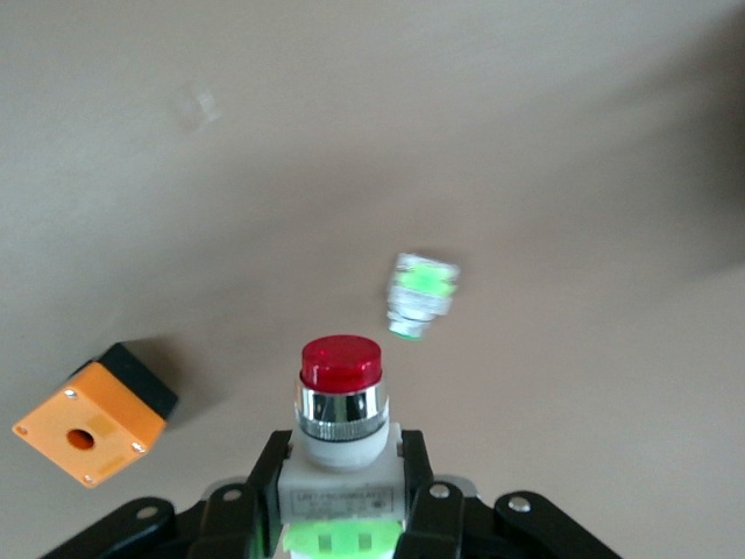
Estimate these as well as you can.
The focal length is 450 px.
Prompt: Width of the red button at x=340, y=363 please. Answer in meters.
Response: Looks like 0.022 m.

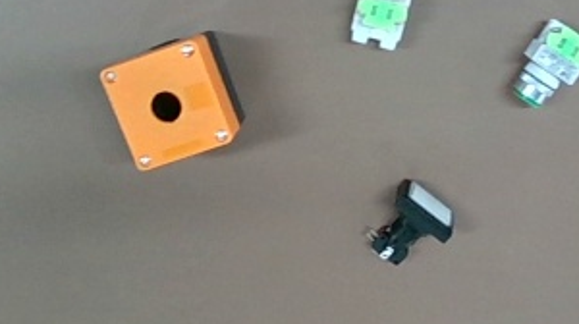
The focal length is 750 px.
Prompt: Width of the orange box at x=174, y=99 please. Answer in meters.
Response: Looks like 0.084 m.

